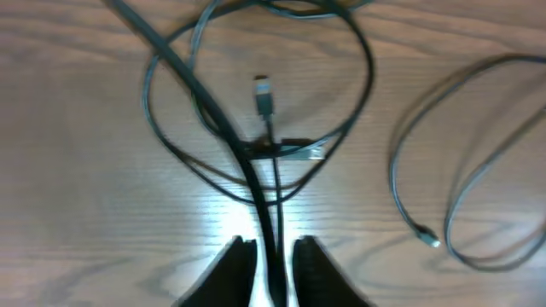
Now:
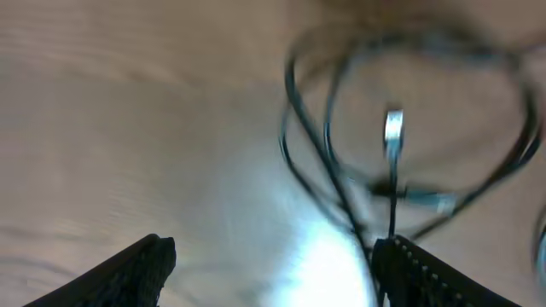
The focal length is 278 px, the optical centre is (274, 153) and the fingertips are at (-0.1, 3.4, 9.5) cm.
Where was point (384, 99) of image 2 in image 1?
[247, 61]
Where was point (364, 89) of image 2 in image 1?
[226, 54]
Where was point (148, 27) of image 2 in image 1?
out of view
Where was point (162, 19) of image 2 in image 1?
out of view
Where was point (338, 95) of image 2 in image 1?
[199, 55]
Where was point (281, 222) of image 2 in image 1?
[170, 204]
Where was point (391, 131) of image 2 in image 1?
[261, 97]
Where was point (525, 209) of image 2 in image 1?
[378, 143]
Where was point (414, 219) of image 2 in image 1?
[294, 173]
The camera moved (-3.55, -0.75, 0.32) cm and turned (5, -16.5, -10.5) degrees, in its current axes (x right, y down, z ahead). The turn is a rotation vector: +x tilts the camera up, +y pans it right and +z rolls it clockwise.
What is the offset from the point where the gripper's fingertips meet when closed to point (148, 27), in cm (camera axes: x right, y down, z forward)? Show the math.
In image 1: out of view, so can't triangulate
Depth by eye ≈ 25.8 cm
Right of the camera ≈ -11.9 cm
Down from the camera ≈ -11.8 cm
Offset = (right, down, depth) − fingertips = (-11.9, -11.8, 25.8) − (-0.1, 3.4, 9.5) = (-11.8, -15.2, 16.3) cm
Is that point where the fingertips would close? no
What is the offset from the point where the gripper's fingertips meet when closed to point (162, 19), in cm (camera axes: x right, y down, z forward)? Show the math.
In image 1: out of view, so can't triangulate
Depth by eye ≈ 25.4 cm
Right of the camera ≈ -10.4 cm
Down from the camera ≈ -12.4 cm
Offset = (right, down, depth) − fingertips = (-10.4, -12.4, 25.4) − (-0.1, 3.4, 9.5) = (-10.3, -15.8, 15.9) cm
Is that point where the fingertips would close? no
